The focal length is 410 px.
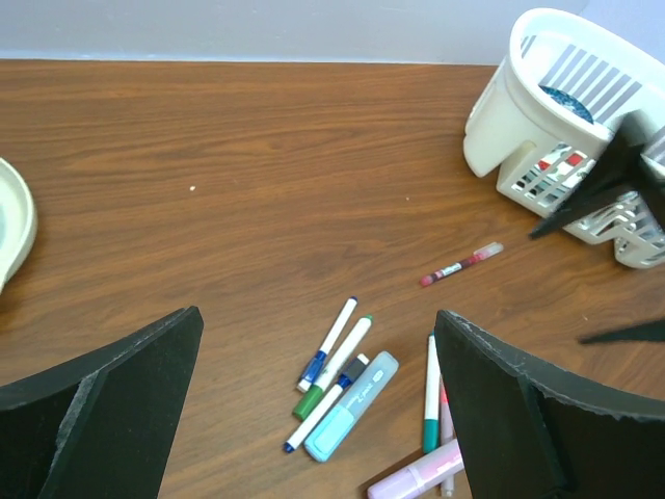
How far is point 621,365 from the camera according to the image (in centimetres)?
50.8

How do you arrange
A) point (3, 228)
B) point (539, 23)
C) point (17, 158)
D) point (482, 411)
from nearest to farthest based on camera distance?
point (482, 411)
point (3, 228)
point (17, 158)
point (539, 23)

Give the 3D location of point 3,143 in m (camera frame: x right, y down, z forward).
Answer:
(-0.328, -0.106, 0.392)

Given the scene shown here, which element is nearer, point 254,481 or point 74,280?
point 254,481

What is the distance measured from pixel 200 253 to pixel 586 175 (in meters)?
0.339

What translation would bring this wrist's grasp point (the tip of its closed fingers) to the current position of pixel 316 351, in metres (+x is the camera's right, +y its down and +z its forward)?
(-0.014, 0.070, 0.240)

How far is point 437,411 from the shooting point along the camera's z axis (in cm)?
39.5

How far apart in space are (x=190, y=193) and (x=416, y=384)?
307mm

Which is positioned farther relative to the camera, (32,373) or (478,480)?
(32,373)

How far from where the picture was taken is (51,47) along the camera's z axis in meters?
0.459

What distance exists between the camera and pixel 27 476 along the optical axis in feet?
0.214

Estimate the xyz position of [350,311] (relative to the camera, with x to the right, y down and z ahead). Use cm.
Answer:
(1.2, 6.0, 41.4)

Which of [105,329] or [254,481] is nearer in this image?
[254,481]

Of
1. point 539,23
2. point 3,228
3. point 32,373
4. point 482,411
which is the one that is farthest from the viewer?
point 539,23

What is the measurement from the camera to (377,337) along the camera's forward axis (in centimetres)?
41.7

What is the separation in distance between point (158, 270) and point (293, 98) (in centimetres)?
31.4

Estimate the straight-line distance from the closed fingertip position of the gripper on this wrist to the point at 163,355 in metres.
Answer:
0.054

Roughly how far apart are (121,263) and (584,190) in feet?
1.277

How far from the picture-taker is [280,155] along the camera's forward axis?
500 mm

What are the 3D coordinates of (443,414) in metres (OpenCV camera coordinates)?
(0.101, 0.156, 0.391)

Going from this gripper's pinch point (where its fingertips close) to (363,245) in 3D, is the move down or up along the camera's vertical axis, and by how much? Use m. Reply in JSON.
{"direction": "up", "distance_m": 0.032}

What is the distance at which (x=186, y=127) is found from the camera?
1.558ft

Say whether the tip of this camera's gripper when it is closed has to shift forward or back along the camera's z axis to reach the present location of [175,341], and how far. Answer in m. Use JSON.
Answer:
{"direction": "back", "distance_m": 0.024}

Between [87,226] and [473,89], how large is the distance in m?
0.653

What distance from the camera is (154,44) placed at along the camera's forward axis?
502 millimetres

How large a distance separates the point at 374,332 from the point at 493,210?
0.280 meters

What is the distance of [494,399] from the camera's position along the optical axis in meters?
0.095
